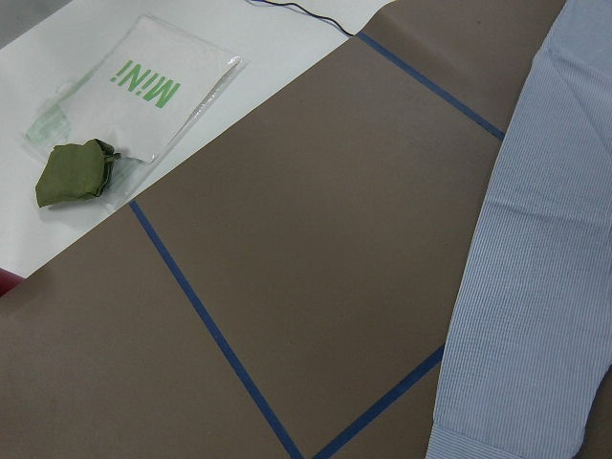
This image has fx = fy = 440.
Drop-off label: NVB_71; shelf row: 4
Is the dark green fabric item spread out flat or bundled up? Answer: It is bundled up into a small, compact shape.
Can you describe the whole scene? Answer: A brown surface with blue lines on it fills most of the view, and part of a light blue striped garment lies along the right side. At the upper left is a white area with a clear plastic bag that has green lettering and a small dark green fabric bundle. A thin dark cord runs across the white area at the top.
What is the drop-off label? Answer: The drop-off label is NVB_71.
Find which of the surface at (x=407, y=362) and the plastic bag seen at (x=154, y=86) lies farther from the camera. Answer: The plastic bag seen at (x=154, y=86).
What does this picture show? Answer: It shows a brown surface marked with blue lines, with a striped light blue garment on the right and a clear plastic bag and a dark green fabric item at the upper left.
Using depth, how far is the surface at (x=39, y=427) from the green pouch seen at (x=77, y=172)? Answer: 0.401 m.
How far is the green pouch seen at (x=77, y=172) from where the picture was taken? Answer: 0.726 m.
